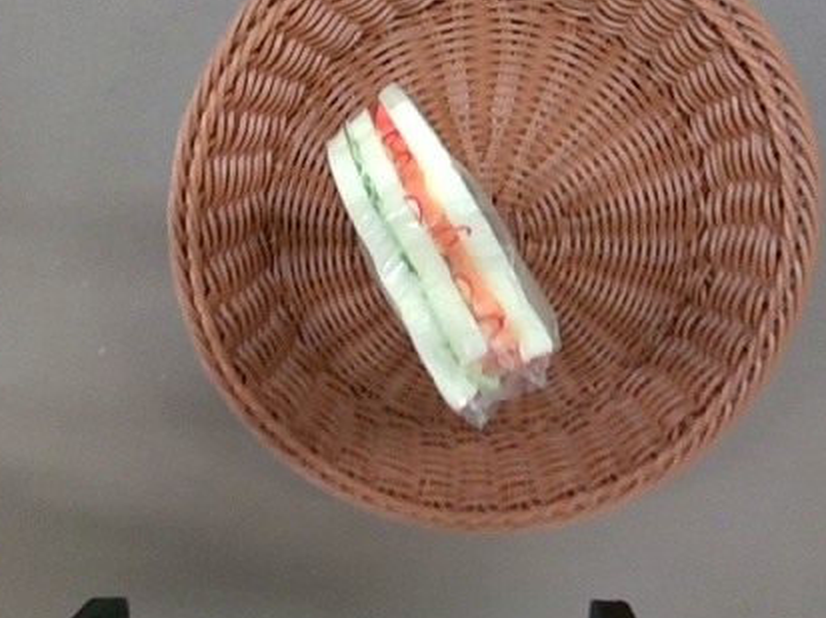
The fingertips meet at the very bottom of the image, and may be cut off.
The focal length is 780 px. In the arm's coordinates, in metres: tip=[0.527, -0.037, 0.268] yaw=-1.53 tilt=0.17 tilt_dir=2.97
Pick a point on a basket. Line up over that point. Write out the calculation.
Basket: at (585, 61)
Spot straight below the gripper: (414, 298)
Gap right in the picture ~ 0.082 m
Gap up in the picture ~ 0.118 m
Picture right, in the arm's axes = (cos(yaw), sin(yaw)) = (cos(-1.53), sin(-1.53)) = (0.041, -0.999)
Picture up, in the arm's axes = (-sin(yaw), cos(yaw)) = (0.999, 0.041)
Move = gap right * picture right + gap up * picture up = 0.082 * (0.041, -0.999) + 0.118 * (0.999, 0.041) = (0.121, -0.077) m
New position = tip + move = (0.527, -0.037) + (0.121, -0.077) = (0.648, -0.114) m
Distance to move = sqrt(0.121**2 + (-0.077)**2) = 0.143 m
Lined up before moving (within 0.02 m)? 0.143 >= 0.02, so no
